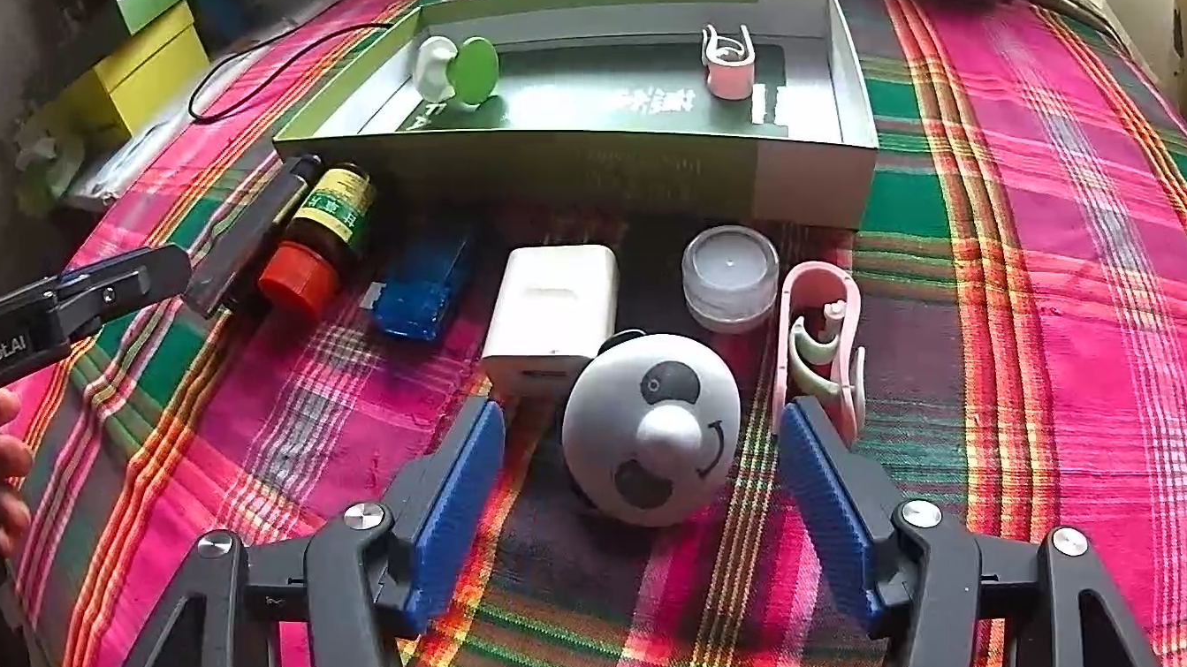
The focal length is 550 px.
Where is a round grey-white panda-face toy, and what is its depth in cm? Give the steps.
Location: (651, 412)
Opposite edges: (564, 413), (736, 444)
Size in the image = √((736 − 564)² + (444 − 413)²) = 175 px
Actual size ≈ 4.0 cm
Depth = focal length × actual size ÷ size in the image = 550 × 4.0 ÷ 175 = 12.6 cm
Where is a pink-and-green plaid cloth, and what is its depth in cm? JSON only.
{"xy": [1079, 332], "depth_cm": 13.4}
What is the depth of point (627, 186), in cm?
18.0
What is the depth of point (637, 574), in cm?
11.2
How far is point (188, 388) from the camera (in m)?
0.159
